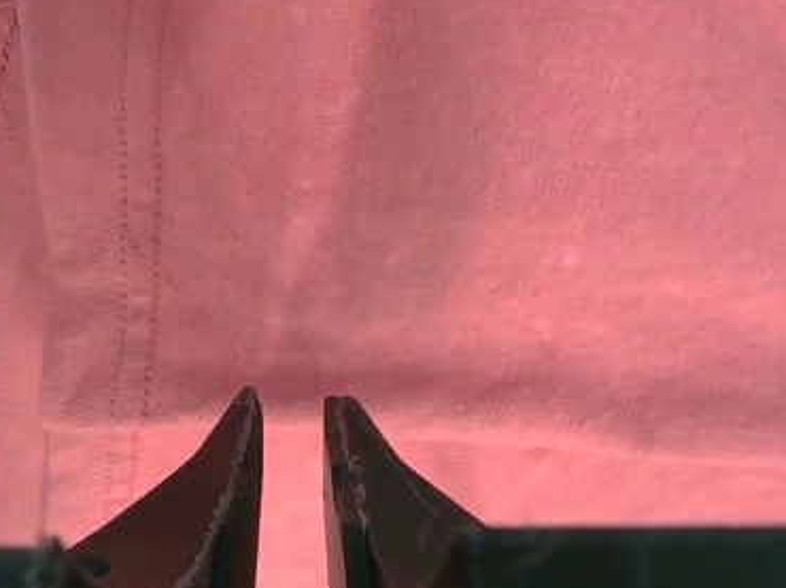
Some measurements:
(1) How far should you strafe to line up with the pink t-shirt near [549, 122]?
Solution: My estimate is 4 centimetres right.
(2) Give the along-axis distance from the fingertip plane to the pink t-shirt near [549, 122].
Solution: Around 4 centimetres forward.
